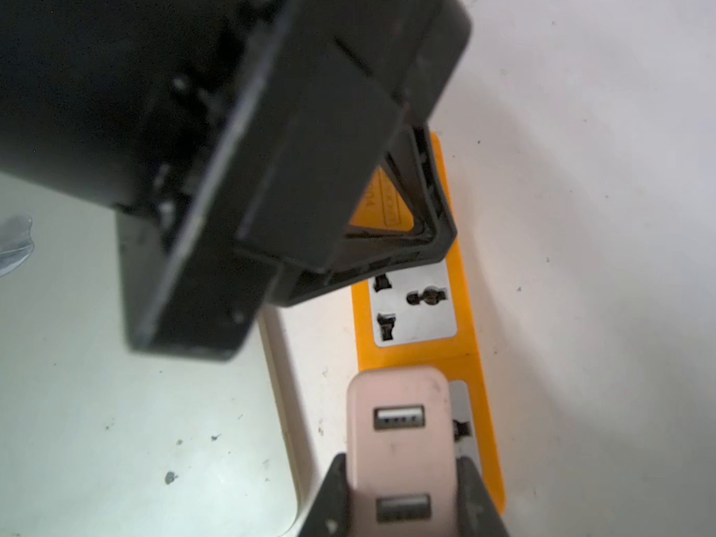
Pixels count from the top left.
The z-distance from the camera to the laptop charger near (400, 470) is 8.1 cm.
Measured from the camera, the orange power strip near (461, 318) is 13.8 cm away.
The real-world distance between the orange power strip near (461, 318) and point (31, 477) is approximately 19.0 cm.
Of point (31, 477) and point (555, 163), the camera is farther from point (555, 163).
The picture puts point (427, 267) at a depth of 14.6 cm.
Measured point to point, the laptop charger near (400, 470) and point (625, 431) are 13.5 cm apart.
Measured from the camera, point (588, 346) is 16.0 cm away.
